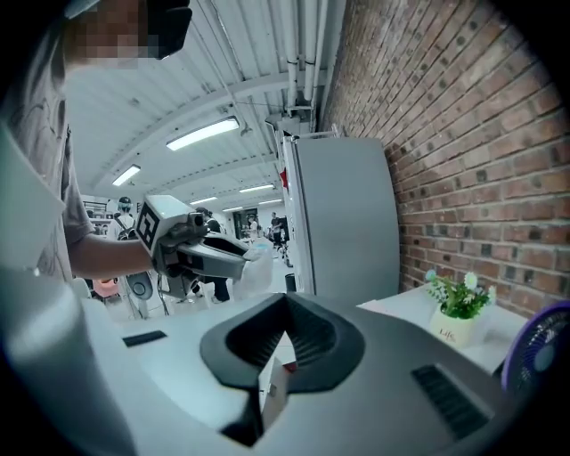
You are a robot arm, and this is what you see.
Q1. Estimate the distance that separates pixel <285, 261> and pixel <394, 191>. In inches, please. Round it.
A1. 128 in

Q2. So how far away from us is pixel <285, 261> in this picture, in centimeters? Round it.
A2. 361 cm

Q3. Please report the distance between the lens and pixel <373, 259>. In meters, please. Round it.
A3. 0.59 m

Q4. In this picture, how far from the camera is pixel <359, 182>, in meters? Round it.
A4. 0.59 m

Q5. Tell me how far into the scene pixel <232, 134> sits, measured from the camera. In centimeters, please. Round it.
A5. 213 cm

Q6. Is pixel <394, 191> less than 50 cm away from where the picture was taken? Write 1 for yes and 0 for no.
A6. 0

